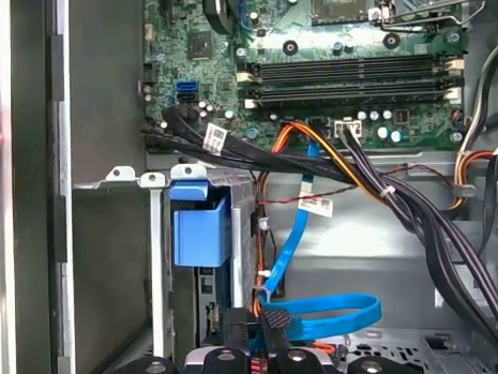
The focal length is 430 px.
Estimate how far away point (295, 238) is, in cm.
27.7
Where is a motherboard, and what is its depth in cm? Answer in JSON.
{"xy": [287, 12], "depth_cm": 33.3}
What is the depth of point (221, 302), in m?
0.205
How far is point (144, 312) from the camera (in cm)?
34.3
